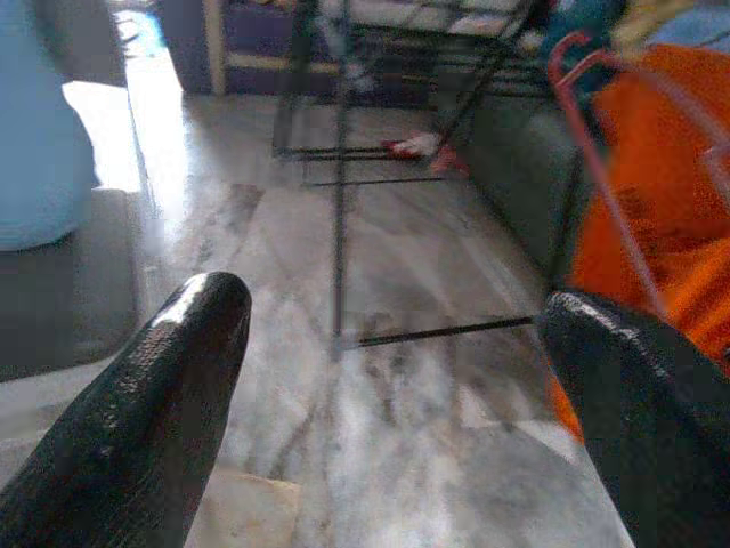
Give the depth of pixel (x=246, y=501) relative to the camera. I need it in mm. 799 mm
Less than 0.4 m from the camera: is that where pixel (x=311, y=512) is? no
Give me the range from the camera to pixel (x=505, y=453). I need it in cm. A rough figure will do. 95 cm
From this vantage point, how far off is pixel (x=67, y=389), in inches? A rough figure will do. 19 in
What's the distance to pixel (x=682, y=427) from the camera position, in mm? 62 mm
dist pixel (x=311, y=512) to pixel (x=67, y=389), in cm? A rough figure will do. 48 cm
